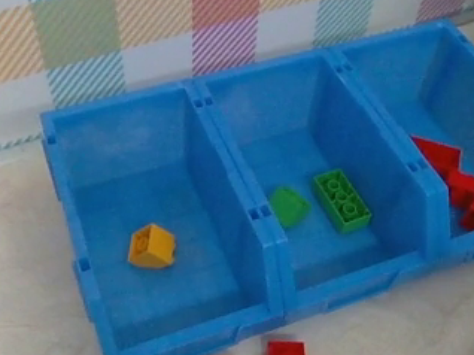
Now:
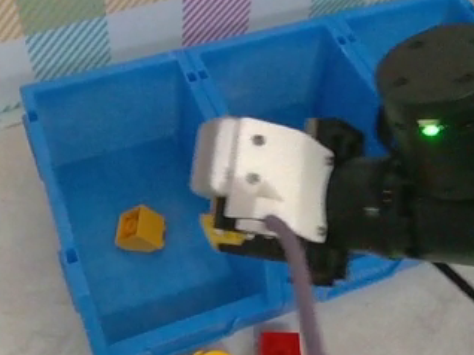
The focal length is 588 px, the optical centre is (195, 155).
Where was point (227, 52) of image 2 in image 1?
[232, 81]
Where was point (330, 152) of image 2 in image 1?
moved
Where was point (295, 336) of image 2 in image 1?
[301, 345]
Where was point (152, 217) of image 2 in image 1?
[163, 235]
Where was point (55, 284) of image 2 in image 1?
[73, 298]
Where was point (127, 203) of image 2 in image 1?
[139, 222]
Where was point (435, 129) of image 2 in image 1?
moved
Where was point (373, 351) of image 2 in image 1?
out of view
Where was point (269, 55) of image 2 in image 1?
[272, 84]
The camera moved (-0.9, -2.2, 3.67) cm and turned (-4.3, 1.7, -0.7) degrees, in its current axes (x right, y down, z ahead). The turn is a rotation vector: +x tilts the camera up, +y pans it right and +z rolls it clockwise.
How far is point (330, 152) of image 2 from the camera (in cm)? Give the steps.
In image 1: it moved, so can't triangulate
Depth ~ 33.3 cm
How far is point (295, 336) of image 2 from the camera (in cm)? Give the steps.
In image 1: (301, 345)
Lens distortion: small
Without the rotation = (301, 345) rotated by (4.3, -1.7, 0.7) degrees = (279, 298)
Disparity in y = 298 - 336 = -38 px
Pixels from centre = 298 - 155 = 143 px
Depth = (focal length * move down - pixels from centre * move ahead) / disparity = (588 * (-2.2) - 143 * 3.67) / (-38) = (-1293.6 - 524.81) / (-38) = -1818.41 / (-38) = 47.9 cm
